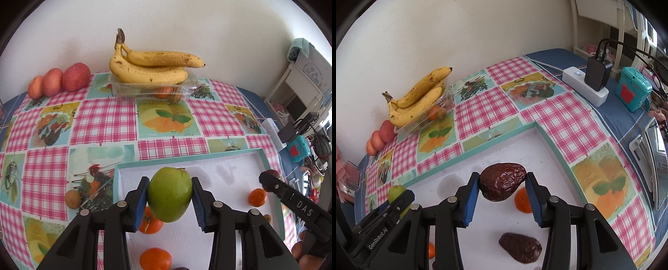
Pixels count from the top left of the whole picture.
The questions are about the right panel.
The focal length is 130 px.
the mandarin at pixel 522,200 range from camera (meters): 0.136
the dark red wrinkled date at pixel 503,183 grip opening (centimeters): 4.2
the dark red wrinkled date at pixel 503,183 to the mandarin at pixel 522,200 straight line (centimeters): 5.5
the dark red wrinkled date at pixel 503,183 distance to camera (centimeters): 9.9
